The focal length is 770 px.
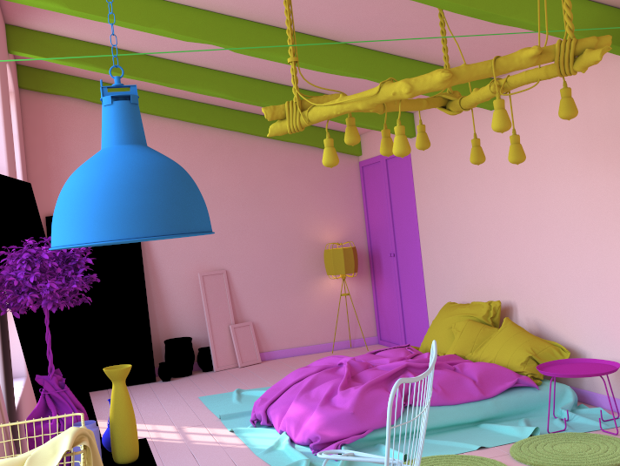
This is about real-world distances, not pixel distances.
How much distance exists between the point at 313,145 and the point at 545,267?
14.6 ft

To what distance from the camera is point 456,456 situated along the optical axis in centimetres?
540

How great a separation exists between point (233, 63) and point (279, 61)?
1354mm

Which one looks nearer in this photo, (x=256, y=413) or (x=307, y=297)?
(x=256, y=413)

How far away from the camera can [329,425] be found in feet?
19.3

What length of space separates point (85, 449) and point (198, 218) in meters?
0.75

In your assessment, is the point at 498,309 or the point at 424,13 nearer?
the point at 424,13

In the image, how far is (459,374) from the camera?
254 inches

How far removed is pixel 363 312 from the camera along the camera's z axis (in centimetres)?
1088

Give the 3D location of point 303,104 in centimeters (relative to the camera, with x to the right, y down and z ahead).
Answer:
(-4, -79, 469)

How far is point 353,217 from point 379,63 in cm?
405

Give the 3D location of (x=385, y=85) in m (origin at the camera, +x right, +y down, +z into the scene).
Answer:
(0.41, -0.81, 4.24)

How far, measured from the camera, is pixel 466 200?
26.8ft

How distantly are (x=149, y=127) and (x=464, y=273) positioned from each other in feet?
14.8

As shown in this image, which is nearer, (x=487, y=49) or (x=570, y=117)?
(x=570, y=117)

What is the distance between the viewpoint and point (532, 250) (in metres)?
7.14

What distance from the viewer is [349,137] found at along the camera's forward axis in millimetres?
4739

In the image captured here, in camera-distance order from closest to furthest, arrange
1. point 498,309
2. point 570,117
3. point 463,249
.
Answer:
1. point 570,117
2. point 498,309
3. point 463,249

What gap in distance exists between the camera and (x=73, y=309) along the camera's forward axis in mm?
9456

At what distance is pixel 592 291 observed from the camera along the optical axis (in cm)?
640

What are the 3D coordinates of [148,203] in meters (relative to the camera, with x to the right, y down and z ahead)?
(-0.48, -0.09, 2.26)

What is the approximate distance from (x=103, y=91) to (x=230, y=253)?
7930 millimetres

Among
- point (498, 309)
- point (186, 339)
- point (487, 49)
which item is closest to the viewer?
point (487, 49)
